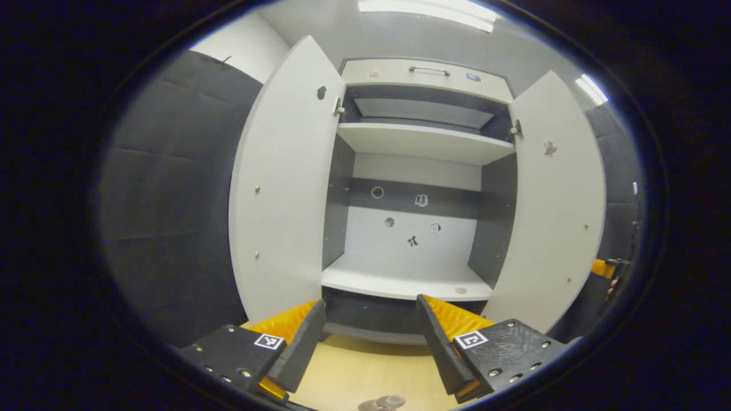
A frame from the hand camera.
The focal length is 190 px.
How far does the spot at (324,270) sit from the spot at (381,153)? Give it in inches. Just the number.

20.1

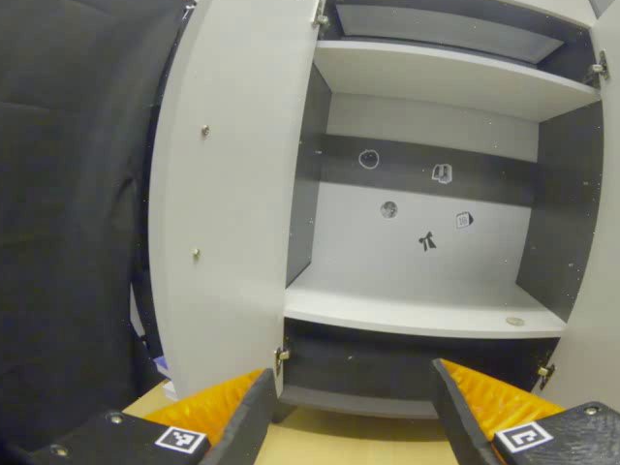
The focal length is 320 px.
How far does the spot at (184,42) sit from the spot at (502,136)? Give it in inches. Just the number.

26.7

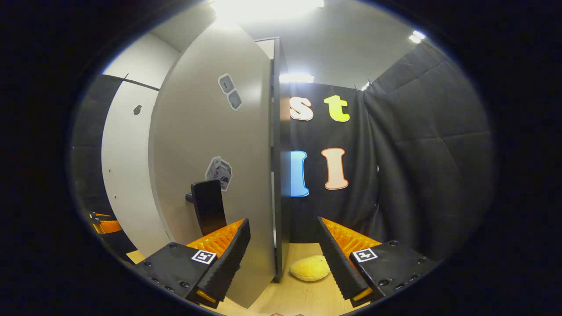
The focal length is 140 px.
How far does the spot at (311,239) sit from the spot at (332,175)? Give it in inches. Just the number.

21.1

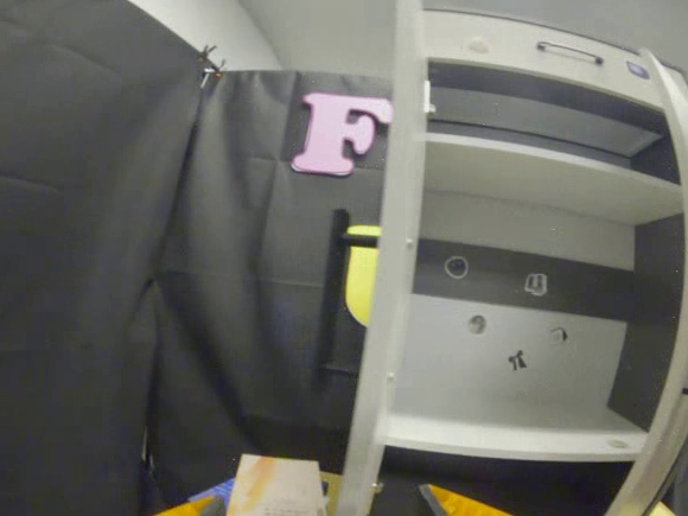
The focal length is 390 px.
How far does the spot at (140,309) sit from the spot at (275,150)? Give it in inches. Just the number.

25.9

